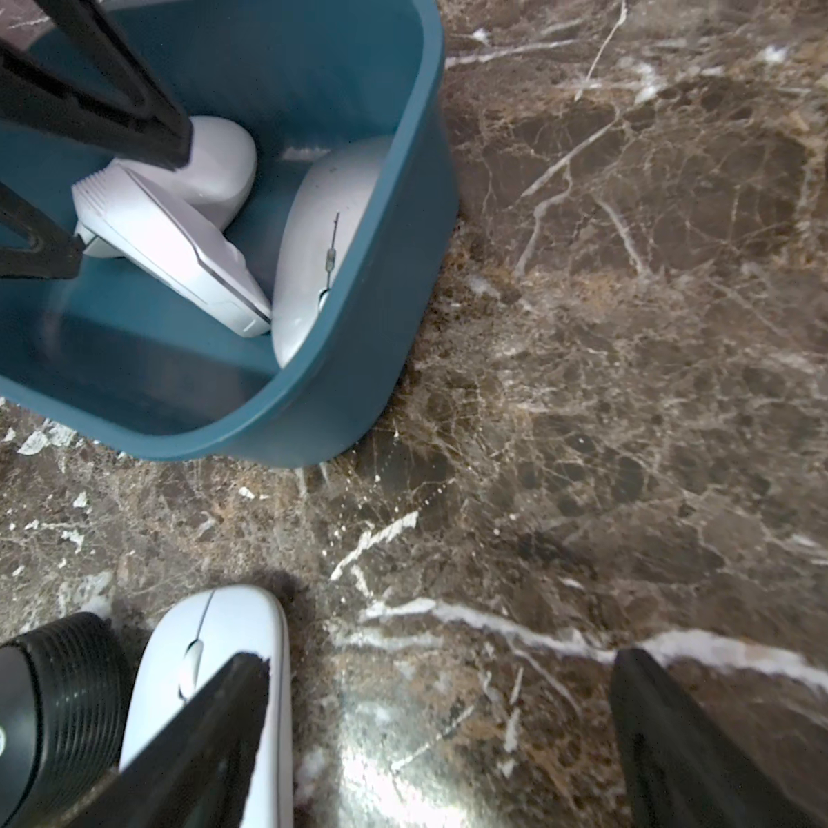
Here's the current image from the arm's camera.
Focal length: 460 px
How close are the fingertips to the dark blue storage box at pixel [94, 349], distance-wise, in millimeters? 244 millimeters
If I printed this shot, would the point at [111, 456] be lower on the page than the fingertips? no
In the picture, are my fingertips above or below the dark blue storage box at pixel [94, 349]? below
